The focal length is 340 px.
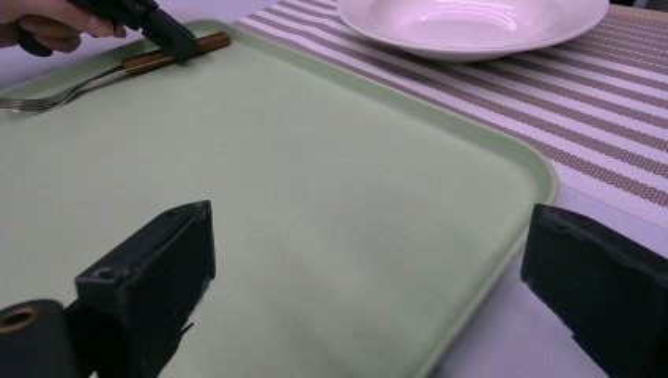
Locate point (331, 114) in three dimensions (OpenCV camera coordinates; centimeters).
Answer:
(-0.1, -5.2, 24.0)

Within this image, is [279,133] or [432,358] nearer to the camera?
[432,358]

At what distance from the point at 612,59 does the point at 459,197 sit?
0.665 feet

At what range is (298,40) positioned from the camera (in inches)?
13.21

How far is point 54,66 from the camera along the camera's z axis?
0.345 meters

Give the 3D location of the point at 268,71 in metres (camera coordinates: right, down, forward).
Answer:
(-0.055, -0.100, 0.291)

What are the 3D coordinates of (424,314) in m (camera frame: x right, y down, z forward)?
(0.037, 0.051, 0.139)

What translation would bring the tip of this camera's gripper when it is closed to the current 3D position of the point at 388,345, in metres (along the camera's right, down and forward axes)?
(0.012, 0.054, 0.019)

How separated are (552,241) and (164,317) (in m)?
0.084

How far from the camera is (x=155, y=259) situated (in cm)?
6.3

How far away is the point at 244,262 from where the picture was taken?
0.164 m

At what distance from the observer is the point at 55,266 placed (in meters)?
0.173

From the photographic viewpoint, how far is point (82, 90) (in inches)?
11.79

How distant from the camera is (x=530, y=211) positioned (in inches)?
6.55

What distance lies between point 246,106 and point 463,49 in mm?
157

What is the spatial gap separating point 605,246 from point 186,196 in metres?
0.192

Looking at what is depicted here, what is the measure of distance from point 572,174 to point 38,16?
15.62 inches

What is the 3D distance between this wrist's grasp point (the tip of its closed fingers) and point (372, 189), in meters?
0.077

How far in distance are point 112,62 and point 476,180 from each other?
34.0 centimetres

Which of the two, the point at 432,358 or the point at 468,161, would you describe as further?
the point at 468,161

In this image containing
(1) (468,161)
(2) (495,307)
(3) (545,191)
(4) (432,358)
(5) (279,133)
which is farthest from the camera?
(5) (279,133)

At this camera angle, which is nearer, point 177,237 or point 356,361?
point 177,237

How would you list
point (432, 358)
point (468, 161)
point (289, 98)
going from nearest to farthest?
point (432, 358)
point (468, 161)
point (289, 98)

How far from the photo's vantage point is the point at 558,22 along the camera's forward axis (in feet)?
0.846

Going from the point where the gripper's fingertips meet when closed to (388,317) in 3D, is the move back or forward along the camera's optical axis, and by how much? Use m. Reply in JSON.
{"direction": "forward", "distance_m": 0.027}

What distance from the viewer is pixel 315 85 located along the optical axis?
267mm

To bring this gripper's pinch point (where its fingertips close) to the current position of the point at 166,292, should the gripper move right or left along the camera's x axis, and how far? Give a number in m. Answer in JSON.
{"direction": "left", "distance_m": 0.042}
